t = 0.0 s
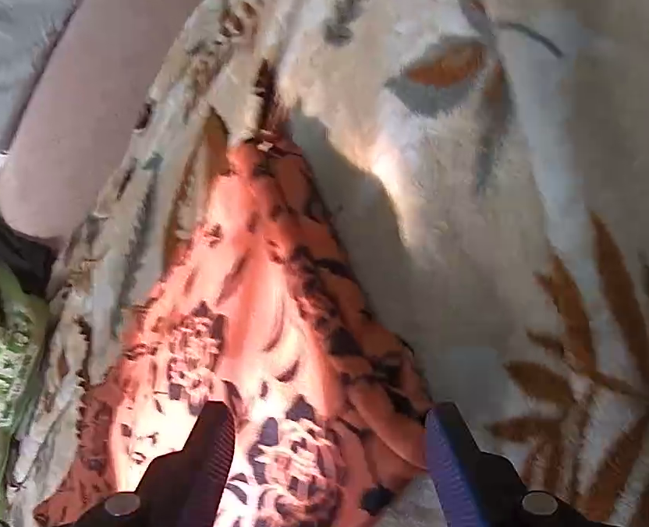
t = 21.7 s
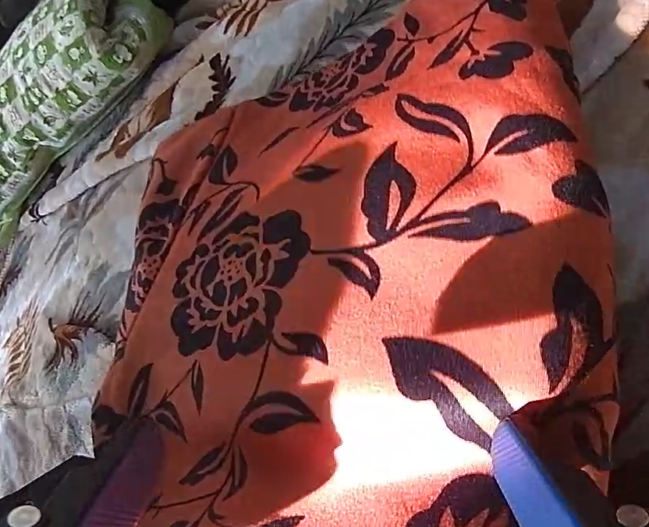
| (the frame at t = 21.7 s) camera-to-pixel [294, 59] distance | 35.8 cm |
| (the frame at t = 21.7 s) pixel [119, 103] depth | 59.0 cm |
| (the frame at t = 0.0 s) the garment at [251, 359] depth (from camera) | 24.4 cm |
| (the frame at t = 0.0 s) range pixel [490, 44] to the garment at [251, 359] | 20.6 cm |
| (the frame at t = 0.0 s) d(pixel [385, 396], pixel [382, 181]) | 12.0 cm |
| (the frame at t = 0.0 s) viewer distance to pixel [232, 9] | 53.2 cm |
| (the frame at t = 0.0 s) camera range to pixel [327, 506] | 17.3 cm |
